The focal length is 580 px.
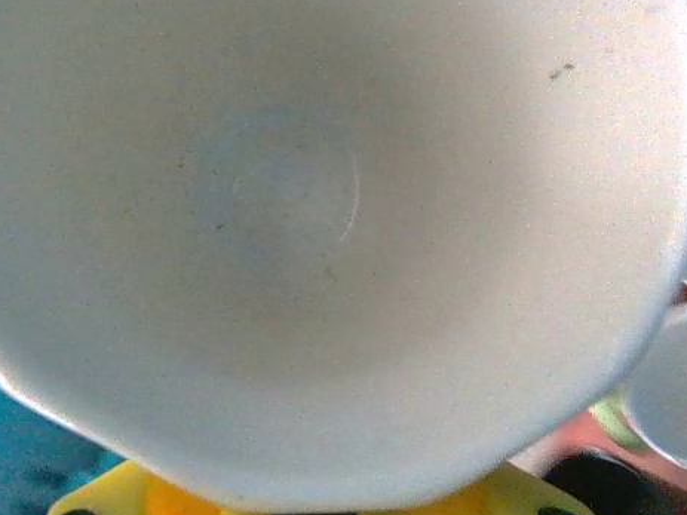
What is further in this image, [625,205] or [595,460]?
[595,460]

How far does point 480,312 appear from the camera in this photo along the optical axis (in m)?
0.076

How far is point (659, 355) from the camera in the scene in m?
0.338

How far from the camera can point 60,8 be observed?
0.072 m

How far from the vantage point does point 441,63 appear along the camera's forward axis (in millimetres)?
92

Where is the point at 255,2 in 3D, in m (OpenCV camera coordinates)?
(-0.014, -0.041, 0.091)

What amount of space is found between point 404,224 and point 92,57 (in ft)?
0.190

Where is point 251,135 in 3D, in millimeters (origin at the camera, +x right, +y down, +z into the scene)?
(-18, -24, 110)

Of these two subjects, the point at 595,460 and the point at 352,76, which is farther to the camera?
the point at 595,460

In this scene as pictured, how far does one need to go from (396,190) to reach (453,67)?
0.084 ft

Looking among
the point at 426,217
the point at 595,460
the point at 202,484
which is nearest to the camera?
the point at 202,484

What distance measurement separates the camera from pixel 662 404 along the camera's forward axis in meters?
0.334

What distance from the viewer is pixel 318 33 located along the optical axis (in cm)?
9.8

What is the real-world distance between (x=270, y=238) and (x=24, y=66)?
0.053 m

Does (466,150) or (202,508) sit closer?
(202,508)

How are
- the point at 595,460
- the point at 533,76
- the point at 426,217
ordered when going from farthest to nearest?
the point at 595,460 → the point at 426,217 → the point at 533,76

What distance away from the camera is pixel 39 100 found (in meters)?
0.073

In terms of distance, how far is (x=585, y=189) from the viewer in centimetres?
7.1

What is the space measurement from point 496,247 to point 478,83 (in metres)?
0.025

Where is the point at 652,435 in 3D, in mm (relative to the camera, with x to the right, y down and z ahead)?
(164, 95, 324)

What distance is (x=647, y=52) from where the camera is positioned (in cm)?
6.2

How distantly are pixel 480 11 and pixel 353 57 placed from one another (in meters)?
0.027
